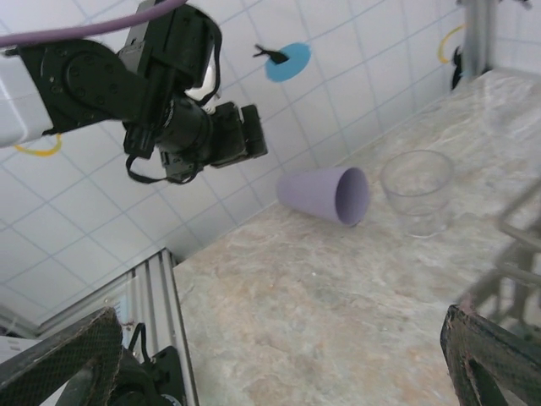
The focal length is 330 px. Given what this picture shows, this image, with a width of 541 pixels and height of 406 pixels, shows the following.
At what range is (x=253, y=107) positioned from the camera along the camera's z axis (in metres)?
0.409

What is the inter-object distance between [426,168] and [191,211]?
0.403 metres

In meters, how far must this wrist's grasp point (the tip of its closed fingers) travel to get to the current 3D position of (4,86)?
0.224

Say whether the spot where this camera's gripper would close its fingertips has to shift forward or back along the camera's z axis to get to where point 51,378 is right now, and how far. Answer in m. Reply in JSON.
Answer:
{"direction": "back", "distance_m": 0.027}

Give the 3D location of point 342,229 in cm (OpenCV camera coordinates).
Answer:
(10.4, 3.9, 49.9)

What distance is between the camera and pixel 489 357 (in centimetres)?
7.3

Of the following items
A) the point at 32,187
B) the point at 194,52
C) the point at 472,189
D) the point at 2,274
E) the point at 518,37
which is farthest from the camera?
the point at 518,37

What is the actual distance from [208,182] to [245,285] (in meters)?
0.204

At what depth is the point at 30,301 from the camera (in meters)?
0.589

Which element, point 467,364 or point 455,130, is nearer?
point 467,364

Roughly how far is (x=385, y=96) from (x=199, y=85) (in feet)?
1.490

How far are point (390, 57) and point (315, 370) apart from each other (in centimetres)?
53.9

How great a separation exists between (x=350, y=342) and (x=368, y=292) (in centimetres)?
6.7

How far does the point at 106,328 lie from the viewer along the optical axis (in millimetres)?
88

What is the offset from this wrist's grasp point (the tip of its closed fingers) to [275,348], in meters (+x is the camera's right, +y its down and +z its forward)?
(0.001, 0.144, 0.313)

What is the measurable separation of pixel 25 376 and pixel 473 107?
2.221ft

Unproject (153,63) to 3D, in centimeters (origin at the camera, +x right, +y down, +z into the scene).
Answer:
(-10.2, -11.8, 27.7)

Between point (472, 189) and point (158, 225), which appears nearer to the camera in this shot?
point (472, 189)

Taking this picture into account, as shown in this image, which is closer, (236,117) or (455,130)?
(236,117)

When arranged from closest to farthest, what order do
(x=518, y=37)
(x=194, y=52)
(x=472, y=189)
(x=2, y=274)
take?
(x=194, y=52) → (x=472, y=189) → (x=2, y=274) → (x=518, y=37)

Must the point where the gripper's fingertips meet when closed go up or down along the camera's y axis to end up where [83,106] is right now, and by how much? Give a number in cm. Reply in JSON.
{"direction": "up", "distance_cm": 10.4}

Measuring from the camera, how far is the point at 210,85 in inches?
13.25

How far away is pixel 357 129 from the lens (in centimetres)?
66.1

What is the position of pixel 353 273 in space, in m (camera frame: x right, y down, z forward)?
(0.106, 0.093, 0.438)

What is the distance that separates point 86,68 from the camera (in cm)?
22.7

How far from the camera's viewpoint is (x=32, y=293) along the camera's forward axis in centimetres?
58.2

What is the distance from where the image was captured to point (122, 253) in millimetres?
608
